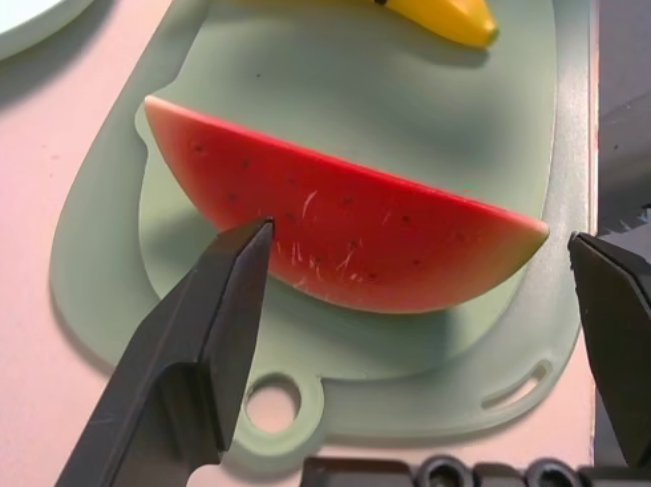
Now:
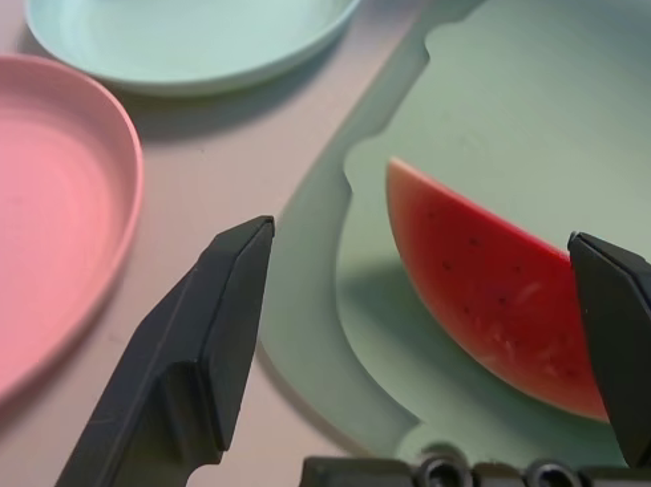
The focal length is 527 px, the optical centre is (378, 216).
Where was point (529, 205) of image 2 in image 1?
[342, 126]
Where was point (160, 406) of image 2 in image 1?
on the gripper
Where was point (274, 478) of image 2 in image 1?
hidden
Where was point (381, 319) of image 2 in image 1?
hidden
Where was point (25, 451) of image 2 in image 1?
out of view
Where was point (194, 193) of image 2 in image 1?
out of view
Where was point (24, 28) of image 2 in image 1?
out of view
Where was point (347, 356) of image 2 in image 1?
hidden
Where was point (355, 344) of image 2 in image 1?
hidden
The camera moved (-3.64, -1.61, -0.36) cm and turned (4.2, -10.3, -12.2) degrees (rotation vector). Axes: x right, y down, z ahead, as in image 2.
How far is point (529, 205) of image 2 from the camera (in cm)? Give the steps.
Match in image 1: (342, 126)
Lens distortion: small
With the camera's turn undone = (342, 126) rotated by (-4.2, 10.3, 12.2) degrees = (452, 169)
Shift in x = 452 − 529 = -77 px
Pixels from centre = 452 − 378 = 74 px
Depth = (focal length × move right − pixels from centre × move ahead) ÷ shift = (527 × (-3.64) − 74 × (-0.36)) ÷ (-77) = (-1918.28 − (-26.64)) ÷ (-77) = -1891.64 ÷ (-77) = 24.6 cm
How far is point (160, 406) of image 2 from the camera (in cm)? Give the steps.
Match in image 1: it moves with the camera, so can't triangulate
Estimated depth ≈ 7.7 cm
